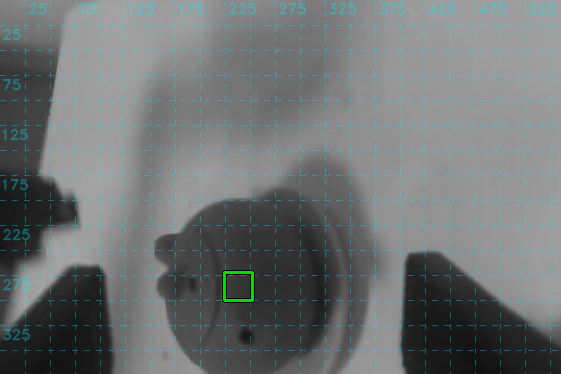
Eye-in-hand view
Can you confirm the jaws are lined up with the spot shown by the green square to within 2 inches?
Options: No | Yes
No
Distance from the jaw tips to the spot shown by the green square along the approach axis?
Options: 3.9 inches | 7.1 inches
7.1 inches
